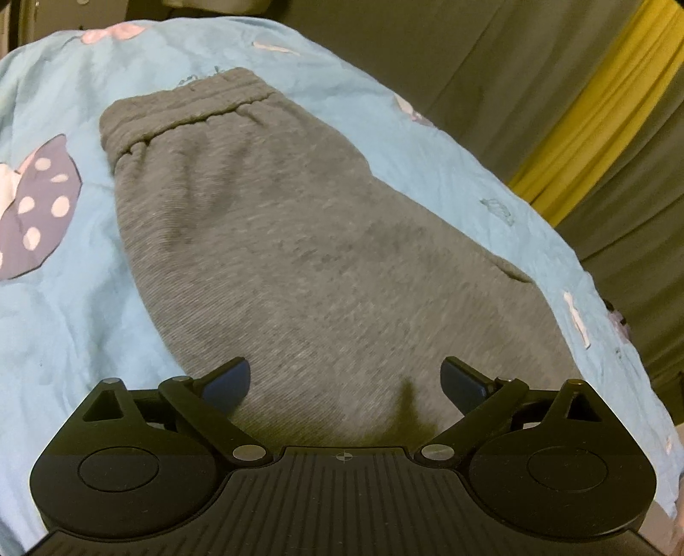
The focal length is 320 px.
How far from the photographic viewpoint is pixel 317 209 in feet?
0.72

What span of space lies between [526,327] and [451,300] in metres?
0.09

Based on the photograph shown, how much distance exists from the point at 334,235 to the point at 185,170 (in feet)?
0.35

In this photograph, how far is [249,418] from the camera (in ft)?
0.47

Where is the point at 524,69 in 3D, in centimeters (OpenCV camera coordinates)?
(62.2, -73.7, 78.2)

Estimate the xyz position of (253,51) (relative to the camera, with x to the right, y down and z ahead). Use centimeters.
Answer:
(-13.0, -33.6, 35.9)

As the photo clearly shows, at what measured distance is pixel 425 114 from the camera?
1.10 meters

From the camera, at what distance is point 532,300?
10.64 inches

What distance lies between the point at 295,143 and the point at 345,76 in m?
0.28

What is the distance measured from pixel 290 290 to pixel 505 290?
0.19 m

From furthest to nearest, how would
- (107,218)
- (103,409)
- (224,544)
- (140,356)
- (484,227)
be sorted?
(484,227), (107,218), (140,356), (103,409), (224,544)

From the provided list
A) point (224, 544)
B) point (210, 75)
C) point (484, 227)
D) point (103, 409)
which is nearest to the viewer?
point (224, 544)

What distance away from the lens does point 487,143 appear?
3.293 ft

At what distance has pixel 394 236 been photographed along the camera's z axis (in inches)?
9.24

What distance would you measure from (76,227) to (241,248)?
115 mm

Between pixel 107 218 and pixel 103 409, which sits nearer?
pixel 103 409

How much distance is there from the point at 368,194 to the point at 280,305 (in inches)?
4.62

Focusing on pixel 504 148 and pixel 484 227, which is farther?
pixel 504 148

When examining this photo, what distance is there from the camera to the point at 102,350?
0.13 m

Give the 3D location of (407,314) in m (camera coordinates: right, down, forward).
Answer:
(0.044, 0.021, 0.218)

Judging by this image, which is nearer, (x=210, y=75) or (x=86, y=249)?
(x=86, y=249)

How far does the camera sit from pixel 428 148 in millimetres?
413

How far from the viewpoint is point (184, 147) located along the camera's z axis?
0.550ft
